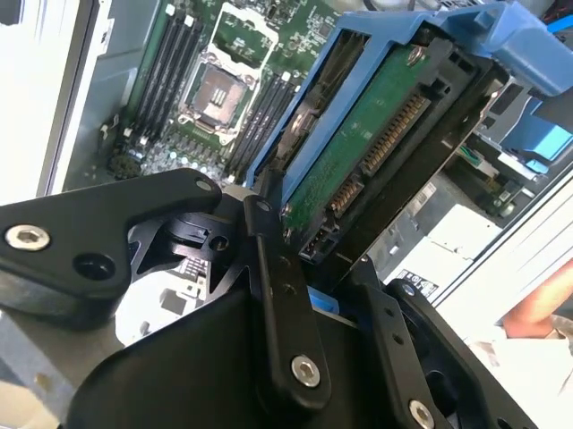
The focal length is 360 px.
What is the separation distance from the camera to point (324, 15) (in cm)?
38.5

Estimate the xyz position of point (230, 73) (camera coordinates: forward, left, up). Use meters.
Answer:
(0.413, 0.063, 0.163)

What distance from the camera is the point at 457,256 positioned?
14.24 inches

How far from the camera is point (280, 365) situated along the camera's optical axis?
64 mm

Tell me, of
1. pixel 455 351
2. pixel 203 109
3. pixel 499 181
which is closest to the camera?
pixel 455 351

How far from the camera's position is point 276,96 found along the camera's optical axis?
0.425 metres

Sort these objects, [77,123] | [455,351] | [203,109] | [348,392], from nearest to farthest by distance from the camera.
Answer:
[348,392] → [455,351] → [77,123] → [203,109]

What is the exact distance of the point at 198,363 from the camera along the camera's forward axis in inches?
2.59

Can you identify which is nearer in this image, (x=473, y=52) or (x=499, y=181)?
(x=473, y=52)

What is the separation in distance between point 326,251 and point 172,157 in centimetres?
38.7

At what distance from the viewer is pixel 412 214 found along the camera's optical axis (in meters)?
0.385

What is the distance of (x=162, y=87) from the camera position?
0.421m

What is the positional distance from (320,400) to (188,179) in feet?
0.235

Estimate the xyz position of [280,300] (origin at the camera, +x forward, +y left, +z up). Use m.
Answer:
(0.079, 0.001, -0.020)

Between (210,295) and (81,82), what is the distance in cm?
26.8

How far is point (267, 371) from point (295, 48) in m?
0.399

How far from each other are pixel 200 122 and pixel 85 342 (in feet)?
1.335

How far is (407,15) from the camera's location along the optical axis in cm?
10.8

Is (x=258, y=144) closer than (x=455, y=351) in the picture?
No

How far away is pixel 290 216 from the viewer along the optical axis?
5.14 inches

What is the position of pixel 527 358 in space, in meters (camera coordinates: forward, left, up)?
(0.828, -0.574, -0.346)

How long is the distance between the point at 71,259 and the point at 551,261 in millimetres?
730

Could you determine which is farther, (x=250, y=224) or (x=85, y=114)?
(x=85, y=114)
